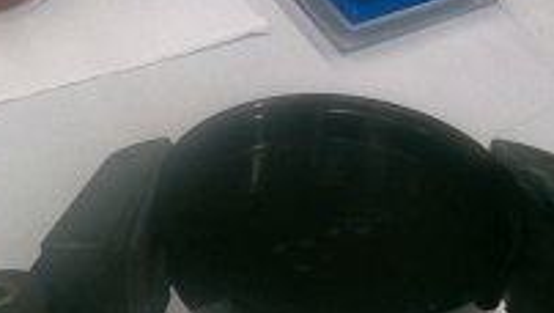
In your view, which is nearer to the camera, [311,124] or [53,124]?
[311,124]

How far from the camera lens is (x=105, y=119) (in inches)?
7.27

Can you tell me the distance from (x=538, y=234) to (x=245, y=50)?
145 millimetres

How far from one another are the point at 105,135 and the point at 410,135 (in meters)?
0.100

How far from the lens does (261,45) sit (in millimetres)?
217

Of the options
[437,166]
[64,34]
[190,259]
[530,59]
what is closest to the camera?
[190,259]

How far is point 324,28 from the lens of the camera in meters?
0.224

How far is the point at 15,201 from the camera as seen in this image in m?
0.163

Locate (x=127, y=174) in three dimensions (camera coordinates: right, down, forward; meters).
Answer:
(-0.022, 0.003, 0.089)

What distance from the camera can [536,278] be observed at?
87mm

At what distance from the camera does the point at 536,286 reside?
3.42 inches

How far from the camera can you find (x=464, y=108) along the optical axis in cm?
21.6

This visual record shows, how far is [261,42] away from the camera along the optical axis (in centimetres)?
21.7

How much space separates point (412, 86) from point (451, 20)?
0.047 meters

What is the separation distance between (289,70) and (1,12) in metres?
0.100

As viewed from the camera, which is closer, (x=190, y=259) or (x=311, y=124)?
(x=190, y=259)

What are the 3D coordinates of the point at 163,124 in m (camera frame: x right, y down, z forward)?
(-0.036, -0.010, 0.188)

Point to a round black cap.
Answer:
(333, 232)
